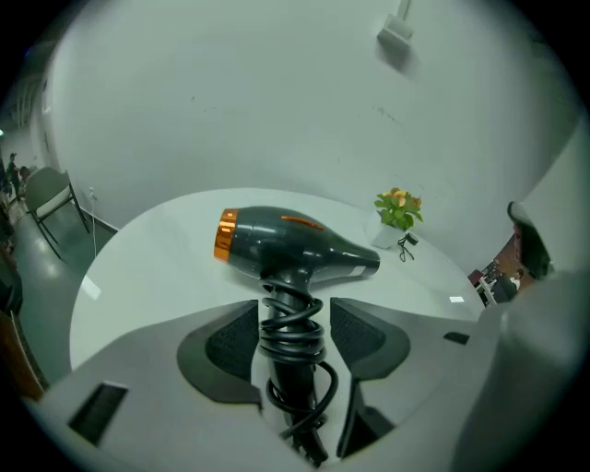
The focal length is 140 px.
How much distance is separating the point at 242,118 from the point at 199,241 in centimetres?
37.4

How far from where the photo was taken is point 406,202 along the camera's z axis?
0.263 metres

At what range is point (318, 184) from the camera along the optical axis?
0.450 metres

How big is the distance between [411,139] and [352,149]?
0.215 metres

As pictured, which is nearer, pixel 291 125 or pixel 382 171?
pixel 291 125

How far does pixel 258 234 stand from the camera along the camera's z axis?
0.118 meters

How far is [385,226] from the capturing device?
28.6cm

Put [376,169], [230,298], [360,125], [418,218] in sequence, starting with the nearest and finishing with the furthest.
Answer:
[230,298], [418,218], [360,125], [376,169]

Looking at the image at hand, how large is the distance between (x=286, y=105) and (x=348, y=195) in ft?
1.144

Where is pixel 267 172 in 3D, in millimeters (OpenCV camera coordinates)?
(-90, -204, 431)

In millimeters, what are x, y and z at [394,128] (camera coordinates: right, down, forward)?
(304, -327, 312)

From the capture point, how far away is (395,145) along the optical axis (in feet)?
1.125

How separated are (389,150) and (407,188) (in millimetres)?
170

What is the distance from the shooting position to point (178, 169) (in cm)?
41.5

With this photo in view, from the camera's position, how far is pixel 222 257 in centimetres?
13.9

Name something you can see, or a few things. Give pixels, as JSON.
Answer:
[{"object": "black hair dryer", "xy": [296, 244]}, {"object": "black cord", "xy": [293, 325]}]

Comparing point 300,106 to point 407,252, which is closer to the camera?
point 300,106

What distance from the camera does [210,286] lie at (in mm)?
160
